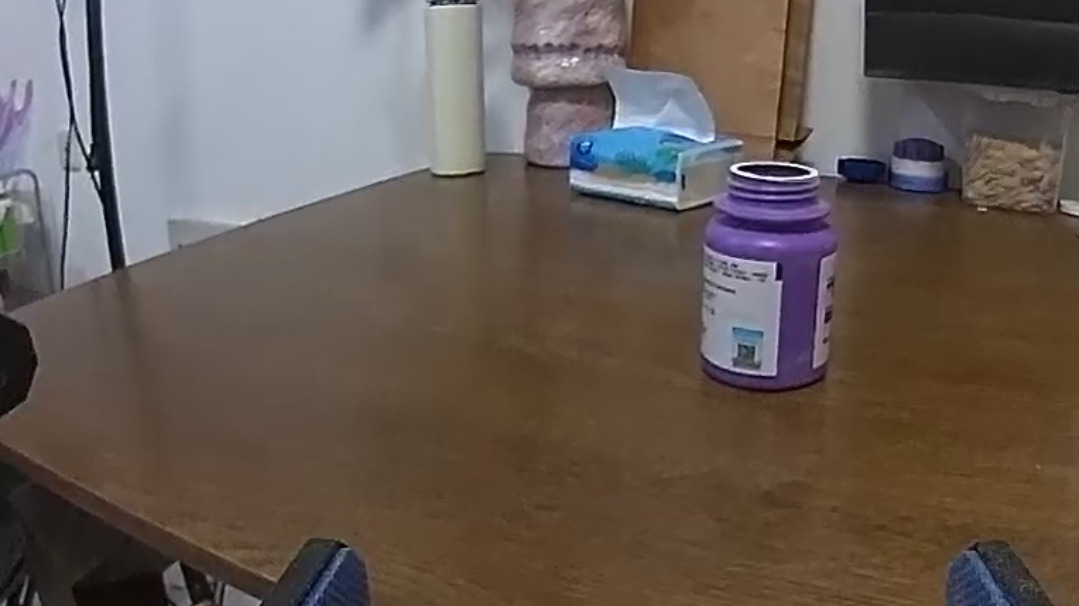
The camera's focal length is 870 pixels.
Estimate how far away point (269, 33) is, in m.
1.205
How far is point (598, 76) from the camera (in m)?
0.917
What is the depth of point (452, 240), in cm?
66.4
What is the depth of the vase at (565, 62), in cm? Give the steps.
Real size ≈ 11.8 cm
Edges: (511, 62), (619, 62)
Size in the image = 619 - 511 = 108 px
Distance = focal length · real size / size in the image = 870 · 11.8 / 108 = 95.1 cm
